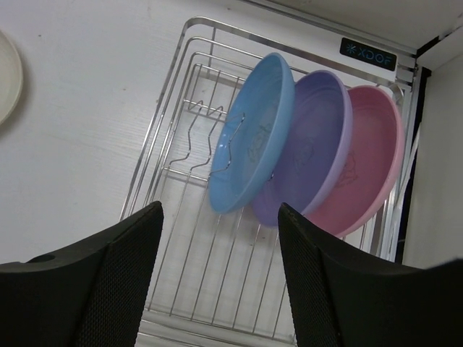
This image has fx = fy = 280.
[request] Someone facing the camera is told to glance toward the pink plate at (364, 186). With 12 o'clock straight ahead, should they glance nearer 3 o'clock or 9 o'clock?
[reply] 9 o'clock
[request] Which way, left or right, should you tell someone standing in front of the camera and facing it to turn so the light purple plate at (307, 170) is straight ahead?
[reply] left
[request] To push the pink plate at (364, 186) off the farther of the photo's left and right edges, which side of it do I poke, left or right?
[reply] right
